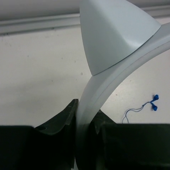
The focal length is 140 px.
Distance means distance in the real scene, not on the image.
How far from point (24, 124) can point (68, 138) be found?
394mm

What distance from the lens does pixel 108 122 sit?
0.082 m

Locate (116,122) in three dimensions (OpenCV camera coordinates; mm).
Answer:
(106, 127, 466)

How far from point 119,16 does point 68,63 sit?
38.8cm

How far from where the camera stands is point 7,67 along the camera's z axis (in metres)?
0.430

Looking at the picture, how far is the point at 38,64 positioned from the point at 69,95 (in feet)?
0.455

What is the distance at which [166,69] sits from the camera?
51.2 centimetres

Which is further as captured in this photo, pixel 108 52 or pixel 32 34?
pixel 32 34

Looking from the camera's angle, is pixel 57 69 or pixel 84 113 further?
pixel 57 69

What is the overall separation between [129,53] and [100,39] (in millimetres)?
23

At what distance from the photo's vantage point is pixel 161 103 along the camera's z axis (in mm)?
498

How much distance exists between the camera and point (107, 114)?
1.523 feet

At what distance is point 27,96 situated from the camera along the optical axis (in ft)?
1.412

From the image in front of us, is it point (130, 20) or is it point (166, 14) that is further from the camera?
point (166, 14)

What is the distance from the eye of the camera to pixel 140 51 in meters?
0.074

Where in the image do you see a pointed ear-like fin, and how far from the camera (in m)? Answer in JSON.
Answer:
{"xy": [113, 35], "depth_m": 0.081}

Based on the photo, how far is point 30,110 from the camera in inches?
16.85

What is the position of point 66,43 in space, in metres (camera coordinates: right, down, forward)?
(-0.063, -0.140, 0.466)
